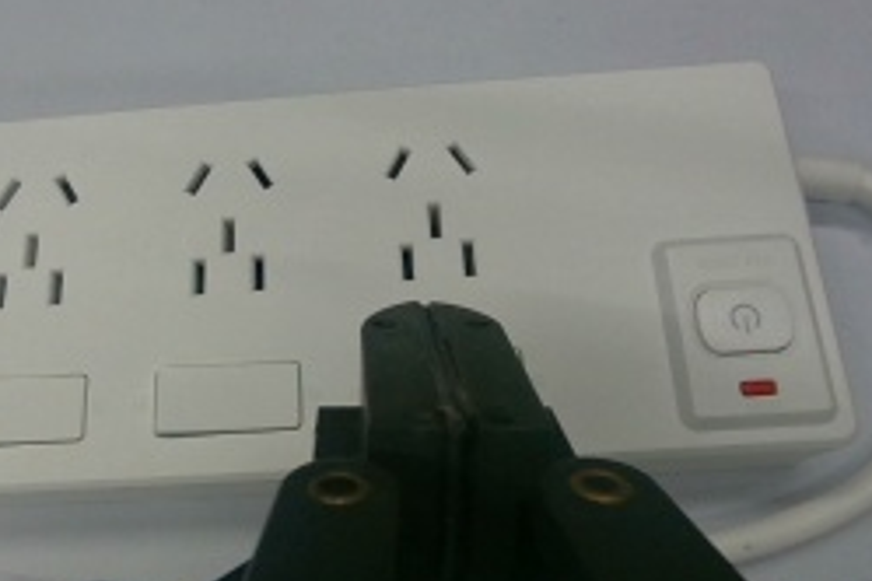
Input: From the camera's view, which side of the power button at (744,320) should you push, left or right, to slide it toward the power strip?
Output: right
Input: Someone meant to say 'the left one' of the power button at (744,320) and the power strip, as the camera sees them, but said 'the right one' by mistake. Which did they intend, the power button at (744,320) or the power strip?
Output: the power strip
